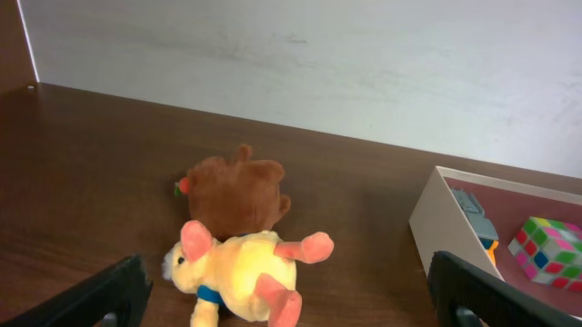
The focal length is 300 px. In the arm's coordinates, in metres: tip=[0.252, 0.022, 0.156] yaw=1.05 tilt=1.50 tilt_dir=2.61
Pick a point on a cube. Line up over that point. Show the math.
Cube: pixel (544, 246)
Spot straight below the gripper: below the image
Gap right in the image: about 0.318 m
Gap up in the image: about 0.179 m
Image right, in the arm's axes = (cos(yaw), sin(yaw)) = (cos(1.05), sin(1.05)) = (0.498, 0.867)
Image up, in the arm's axes = (-sin(yaw), cos(yaw)) = (-0.867, 0.498)
Move = gap right * image right + gap up * image up = 0.318 * (0.498, 0.867) + 0.179 * (-0.867, 0.498) = (0.003, 0.365) m
Goal = tip + move = (0.252, 0.022) + (0.003, 0.365) = (0.255, 0.387) m
Distance to move = sqrt(0.003^2 + 0.365^2) = 0.365 m
Lined up before the move (within 0.02 m)? 0.365 >= 0.02, so no
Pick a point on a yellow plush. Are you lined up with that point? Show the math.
Yellow plush: pixel (239, 272)
Spot straight below the gripper: below the image
Gap right in the image: about -0.020 m
Gap up in the image: about 0.083 m
Image right, in the arm's axes = (cos(yaw), sin(yaw)) = (cos(1.05), sin(1.05)) = (0.498, 0.867)
Image up, in the arm's axes = (-sin(yaw), cos(yaw)) = (-0.867, 0.498)
Move = gap right * image right + gap up * image up = -0.020 * (0.498, 0.867) + 0.083 * (-0.867, 0.498) = (-0.082, 0.024) m
Goal = tip + move = (0.252, 0.022) + (-0.082, 0.024) = (0.170, 0.046) m
Distance to move = sqrt((-0.082)^2 + 0.024^2) = 0.085 m
Lined up (within 0.02 m)? 0.085 >= 0.02, so no
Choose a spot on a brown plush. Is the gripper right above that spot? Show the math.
Brown plush: pixel (237, 203)
Spot straight below the gripper: below the image
Gap right in the image: about -0.034 m
Gap up in the image: about 0.165 m
Image right, in the arm's axes = (cos(yaw), sin(yaw)) = (cos(1.05), sin(1.05)) = (0.498, 0.867)
Image up, in the arm's axes = (-sin(yaw), cos(yaw)) = (-0.867, 0.498)
Move = gap right * image right + gap up * image up = -0.034 * (0.498, 0.867) + 0.165 * (-0.867, 0.498) = (-0.160, 0.053) m
Goal = tip + move = (0.252, 0.022) + (-0.160, 0.053) = (0.092, 0.075) m
Distance to move = sqrt((-0.160)^2 + 0.053^2) = 0.169 m
Lined up (within 0.02 m)? 0.169 >= 0.02, so no
